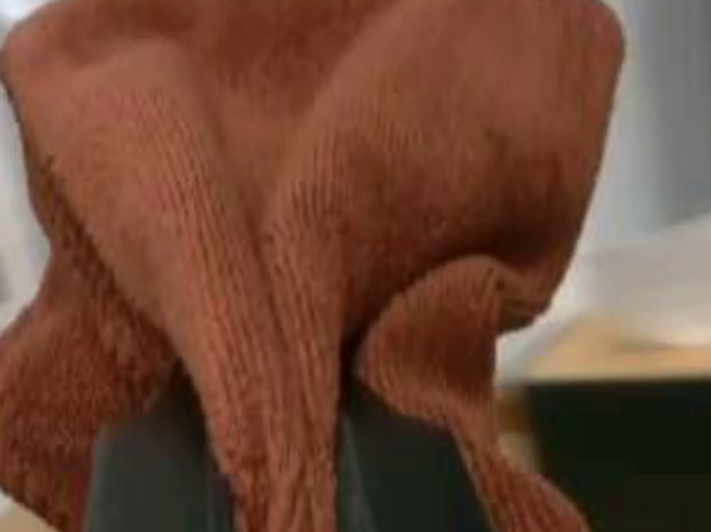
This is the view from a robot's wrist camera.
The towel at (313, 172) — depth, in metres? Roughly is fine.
0.13 metres

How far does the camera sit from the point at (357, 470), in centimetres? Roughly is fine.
11 centimetres

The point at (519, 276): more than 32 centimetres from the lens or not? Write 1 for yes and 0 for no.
0

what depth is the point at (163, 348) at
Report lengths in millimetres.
135 millimetres

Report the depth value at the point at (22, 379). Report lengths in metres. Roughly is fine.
0.14 metres

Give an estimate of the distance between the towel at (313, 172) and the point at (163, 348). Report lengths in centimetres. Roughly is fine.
3 centimetres

